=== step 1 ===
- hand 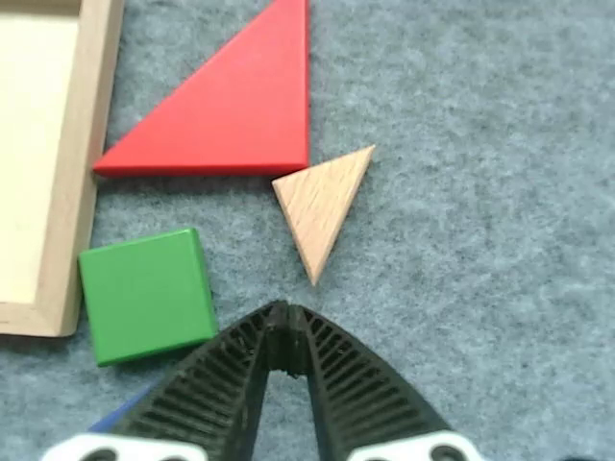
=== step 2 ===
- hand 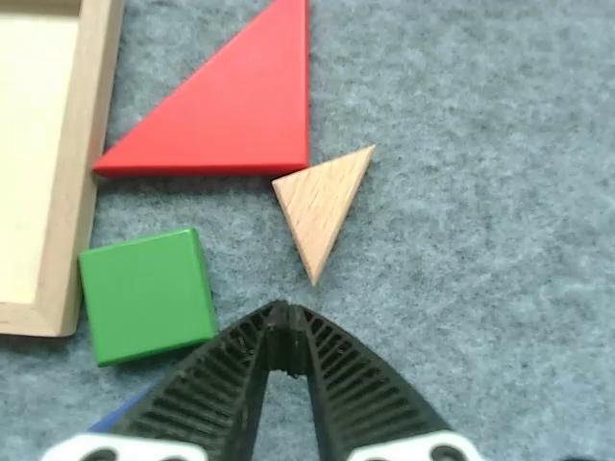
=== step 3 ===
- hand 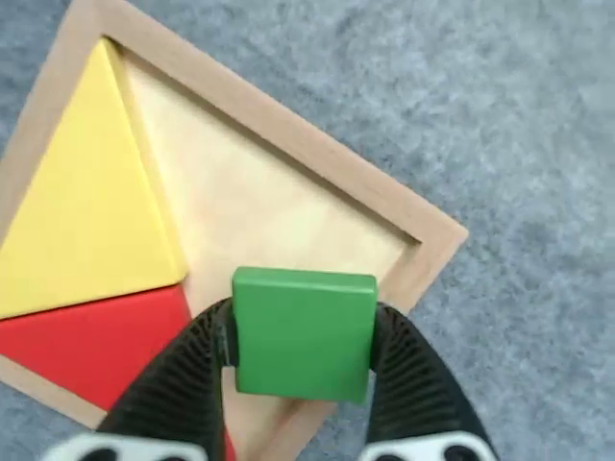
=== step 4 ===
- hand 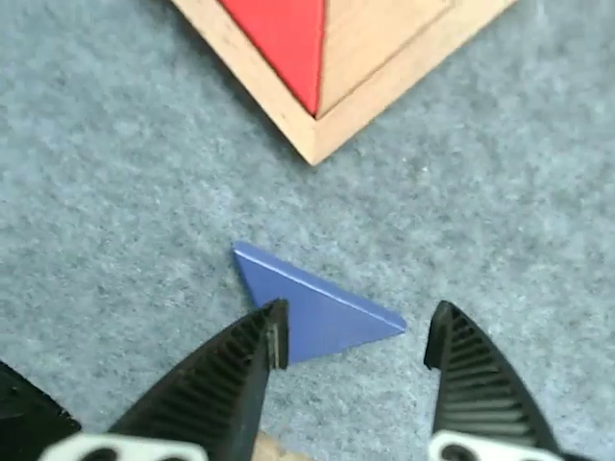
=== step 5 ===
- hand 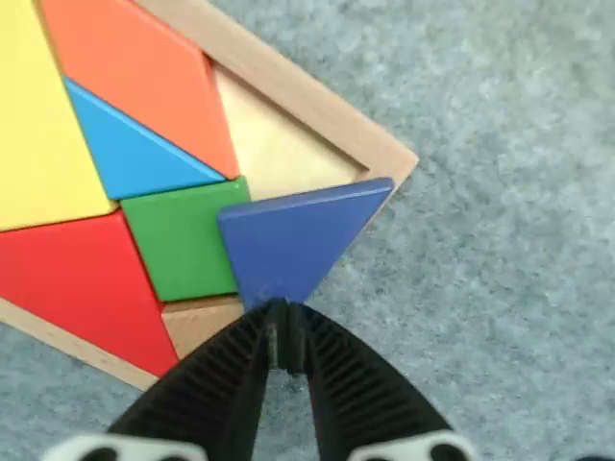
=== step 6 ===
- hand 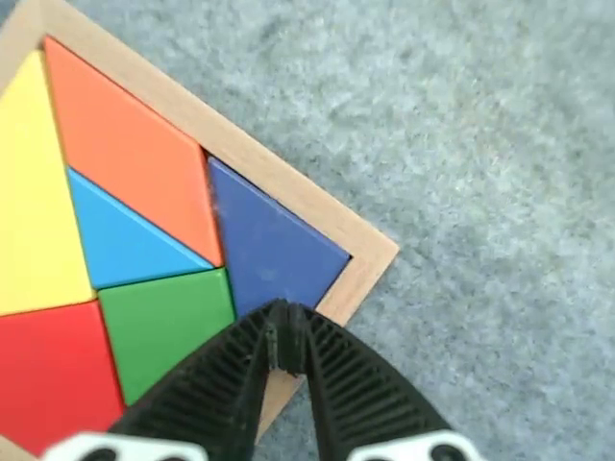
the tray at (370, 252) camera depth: 5 inches
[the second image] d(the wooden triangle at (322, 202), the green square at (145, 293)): 2 inches
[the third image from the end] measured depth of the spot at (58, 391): 7 inches
